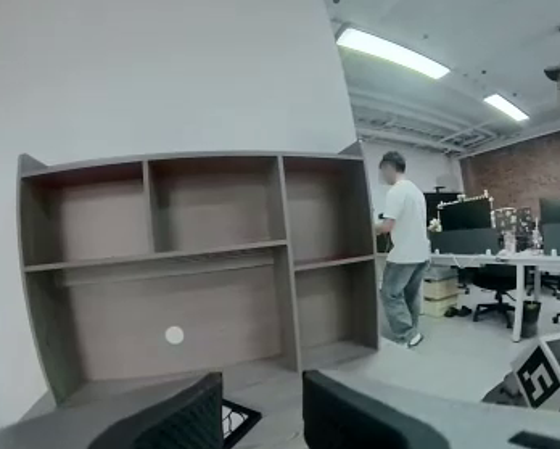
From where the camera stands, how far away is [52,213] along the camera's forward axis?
0.499 meters

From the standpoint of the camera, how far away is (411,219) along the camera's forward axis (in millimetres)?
1736

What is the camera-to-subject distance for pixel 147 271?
57.3cm

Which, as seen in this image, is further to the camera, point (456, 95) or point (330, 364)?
point (456, 95)

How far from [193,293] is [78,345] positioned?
14.45 inches

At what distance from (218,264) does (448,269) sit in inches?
121.27

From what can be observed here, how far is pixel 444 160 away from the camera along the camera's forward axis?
4.723m

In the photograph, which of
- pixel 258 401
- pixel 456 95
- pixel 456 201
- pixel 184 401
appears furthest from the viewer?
pixel 456 95

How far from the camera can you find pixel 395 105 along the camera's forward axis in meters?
3.227

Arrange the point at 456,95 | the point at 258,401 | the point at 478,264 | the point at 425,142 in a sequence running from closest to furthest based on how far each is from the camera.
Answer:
the point at 258,401 < the point at 478,264 < the point at 456,95 < the point at 425,142

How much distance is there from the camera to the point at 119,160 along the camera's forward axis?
46.6cm

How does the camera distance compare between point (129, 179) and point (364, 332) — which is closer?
point (129, 179)

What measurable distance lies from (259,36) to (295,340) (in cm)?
98.5

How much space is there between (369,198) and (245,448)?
650 millimetres

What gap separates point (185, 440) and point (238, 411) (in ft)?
1.453

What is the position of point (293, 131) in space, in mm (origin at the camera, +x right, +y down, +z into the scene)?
(45, -297, 758)

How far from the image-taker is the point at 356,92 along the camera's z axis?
2.881 metres

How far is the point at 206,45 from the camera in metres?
0.695

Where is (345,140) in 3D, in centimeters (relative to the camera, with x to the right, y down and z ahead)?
(22.5, -29.0, 82.2)

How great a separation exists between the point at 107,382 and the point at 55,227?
0.447 metres

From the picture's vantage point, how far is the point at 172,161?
0.526 metres

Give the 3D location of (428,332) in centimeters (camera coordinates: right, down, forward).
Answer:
(159.1, 109.4, 220.9)
